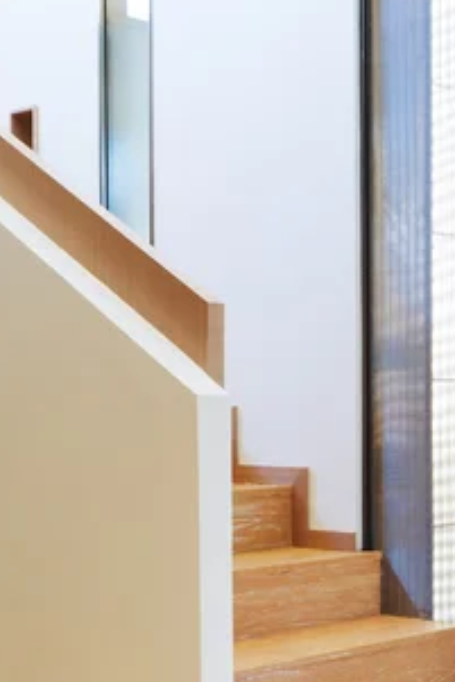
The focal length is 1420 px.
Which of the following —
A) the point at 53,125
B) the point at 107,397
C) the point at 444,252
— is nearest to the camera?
the point at 107,397

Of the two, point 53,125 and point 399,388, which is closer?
point 399,388

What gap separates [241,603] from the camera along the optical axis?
318 cm

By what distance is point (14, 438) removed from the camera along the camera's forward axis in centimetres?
261

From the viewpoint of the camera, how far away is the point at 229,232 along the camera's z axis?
159 inches

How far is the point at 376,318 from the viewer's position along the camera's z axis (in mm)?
3627

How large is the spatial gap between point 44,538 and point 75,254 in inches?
20.7

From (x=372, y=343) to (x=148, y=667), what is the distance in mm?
1511

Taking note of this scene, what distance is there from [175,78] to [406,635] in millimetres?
1877

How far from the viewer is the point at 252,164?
3984 mm

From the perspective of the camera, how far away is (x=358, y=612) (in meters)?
3.48

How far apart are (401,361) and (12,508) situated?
4.21 feet

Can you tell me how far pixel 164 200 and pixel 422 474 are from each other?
128 centimetres

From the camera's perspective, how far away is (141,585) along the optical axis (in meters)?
2.33

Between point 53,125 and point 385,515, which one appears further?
point 53,125

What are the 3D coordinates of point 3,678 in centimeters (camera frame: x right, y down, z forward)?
(-42, 63, 261)

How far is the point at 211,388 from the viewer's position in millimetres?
2307

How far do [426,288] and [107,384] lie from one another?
1311mm

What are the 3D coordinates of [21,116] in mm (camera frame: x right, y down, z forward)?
(-699, -757, 4879)

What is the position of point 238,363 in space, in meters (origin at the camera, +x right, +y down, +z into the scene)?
(0.03, 0.06, 3.92)

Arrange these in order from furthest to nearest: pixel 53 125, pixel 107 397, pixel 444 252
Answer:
pixel 53 125 → pixel 444 252 → pixel 107 397

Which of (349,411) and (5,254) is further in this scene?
(349,411)

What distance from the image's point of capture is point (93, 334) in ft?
8.01
